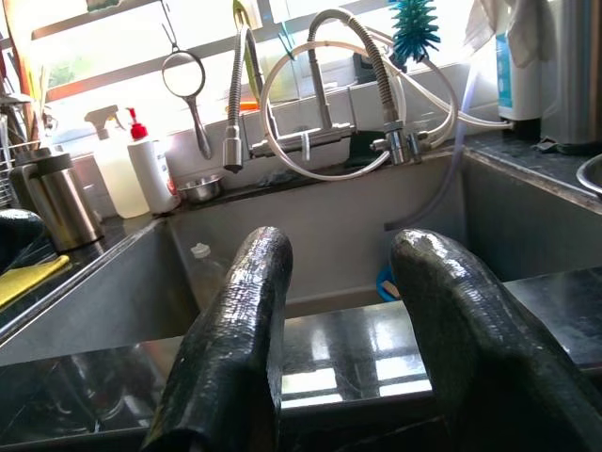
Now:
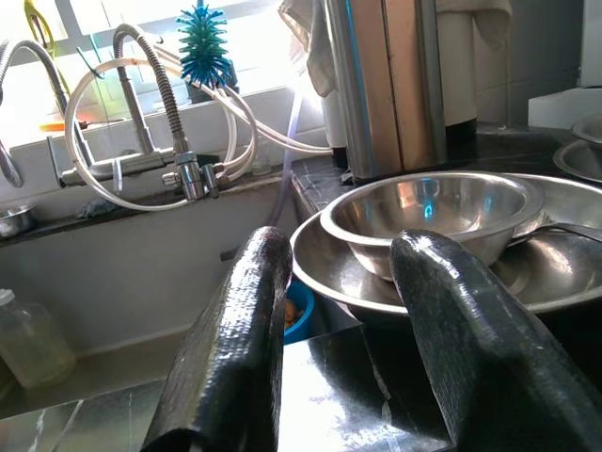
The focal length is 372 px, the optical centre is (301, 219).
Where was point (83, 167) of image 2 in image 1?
[273, 139]
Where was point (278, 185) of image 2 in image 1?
[449, 159]
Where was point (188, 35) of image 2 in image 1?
[400, 11]
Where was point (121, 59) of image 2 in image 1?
[314, 42]
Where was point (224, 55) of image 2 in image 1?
[435, 29]
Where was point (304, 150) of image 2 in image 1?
[481, 124]
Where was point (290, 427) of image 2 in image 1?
out of view
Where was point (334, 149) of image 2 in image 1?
[516, 122]
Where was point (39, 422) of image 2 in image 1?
hidden
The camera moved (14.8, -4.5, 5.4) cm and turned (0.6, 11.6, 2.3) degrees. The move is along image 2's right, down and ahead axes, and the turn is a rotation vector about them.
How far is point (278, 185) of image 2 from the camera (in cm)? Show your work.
Match in image 1: (449, 159)
Lens distortion: small
With the camera's turn undone = (449, 159) rotated by (-0.6, -11.6, -2.3) degrees = (365, 162)
Parallax in x = 365 - 278 = 87 px
Pixels from centre = 365 - 301 = 64 px
Depth = (focal length * move right - pixels from centre * move ahead) / parallax = (372 * 14.8 - 64 * 5.4) / 87 = (5505.6 - 345.6) / 87 = 5160 / 87 = 59.3 cm
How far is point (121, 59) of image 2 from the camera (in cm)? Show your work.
Match in image 1: (314, 42)
Lens distortion: small
With the camera's turn undone = (314, 42) rotated by (-0.6, -11.6, -2.3) degrees = (231, 45)
Parallax in x = 231 - 121 = 110 px
Pixels from centre = 231 - 301 = -70 px
Depth = (focal length * move right - pixels from centre * move ahead) / parallax = (372 * 14.8 - (-70) * 5.4) / 110 = (5505.6 - (-378)) / 110 = 5883.6 / 110 = 53.5 cm
